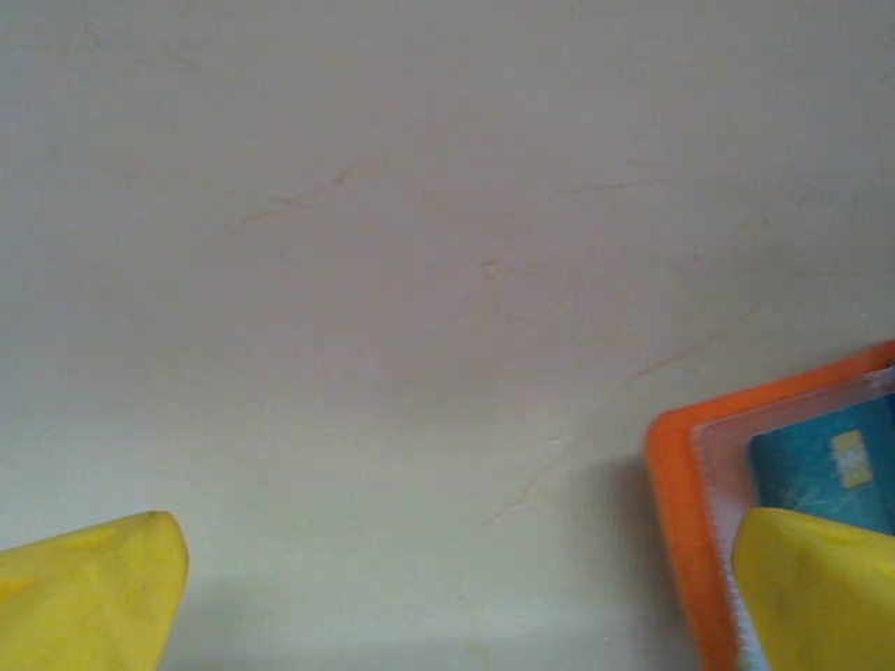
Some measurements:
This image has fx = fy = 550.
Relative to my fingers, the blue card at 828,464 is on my right.
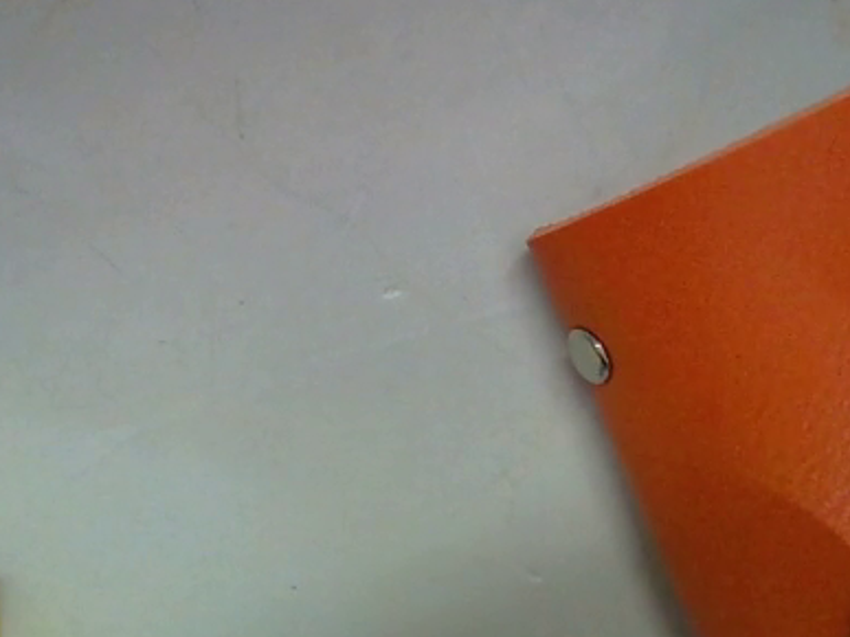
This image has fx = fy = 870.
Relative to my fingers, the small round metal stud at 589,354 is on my right.
